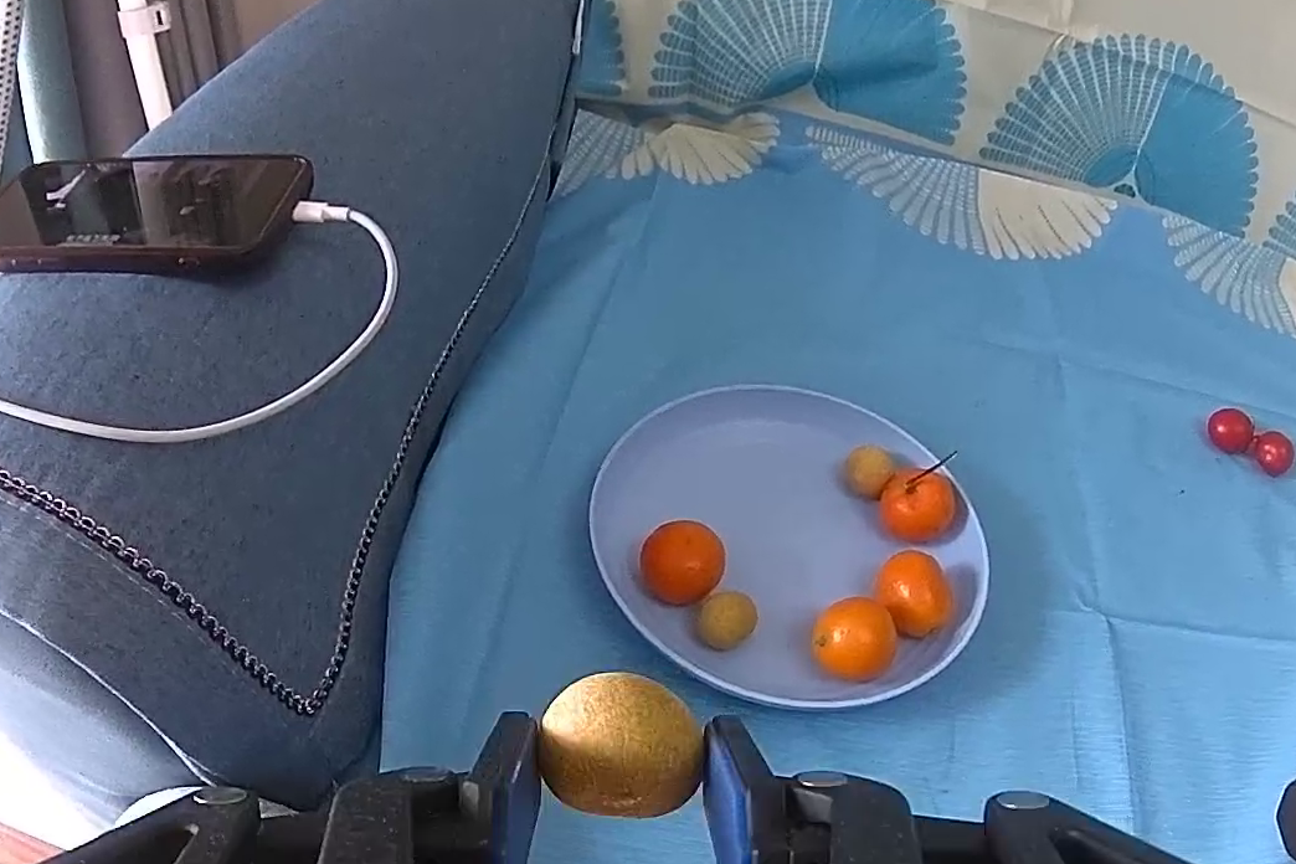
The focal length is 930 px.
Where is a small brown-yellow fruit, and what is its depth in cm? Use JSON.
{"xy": [621, 745], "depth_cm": 13.1}
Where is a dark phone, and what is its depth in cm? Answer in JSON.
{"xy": [186, 212], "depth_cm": 33.8}
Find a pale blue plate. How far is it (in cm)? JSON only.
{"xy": [745, 459], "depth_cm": 49.0}
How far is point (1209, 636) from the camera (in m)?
0.439
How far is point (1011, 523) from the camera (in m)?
0.488
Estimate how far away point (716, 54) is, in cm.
68.4
